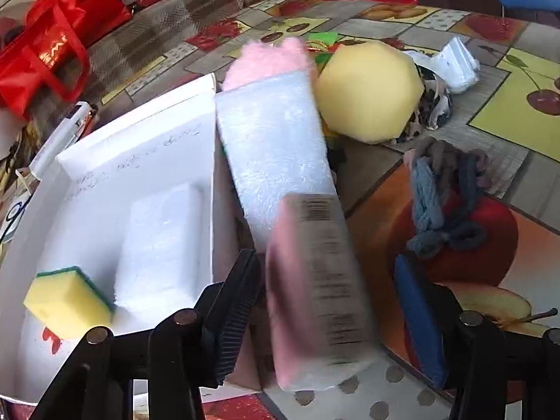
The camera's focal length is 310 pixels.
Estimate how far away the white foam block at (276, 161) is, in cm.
14.2
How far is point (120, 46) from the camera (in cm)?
57.8
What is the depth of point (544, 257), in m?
0.13
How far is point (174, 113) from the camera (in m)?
0.31
